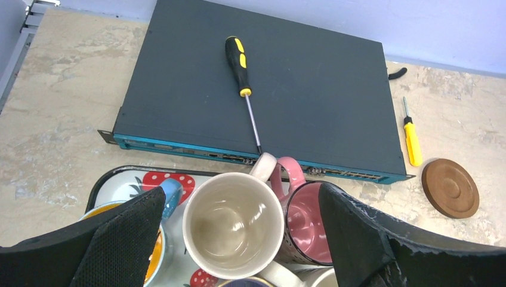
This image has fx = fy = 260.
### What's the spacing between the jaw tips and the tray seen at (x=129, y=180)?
26.3 centimetres.

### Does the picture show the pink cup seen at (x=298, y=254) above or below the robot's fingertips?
Below.

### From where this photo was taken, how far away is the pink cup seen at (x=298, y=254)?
25.5 centimetres.

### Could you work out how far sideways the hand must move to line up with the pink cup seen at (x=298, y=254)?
4.9 centimetres right.

